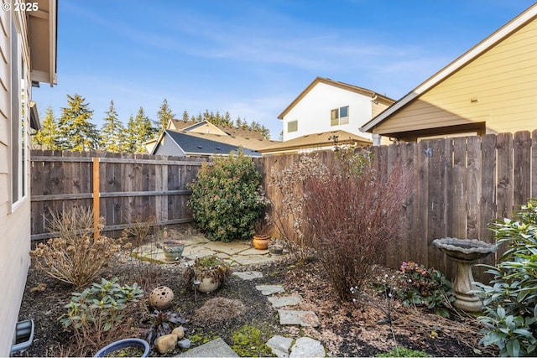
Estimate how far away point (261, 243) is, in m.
5.148
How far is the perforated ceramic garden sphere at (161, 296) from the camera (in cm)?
262.9
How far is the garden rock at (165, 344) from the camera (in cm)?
205.5
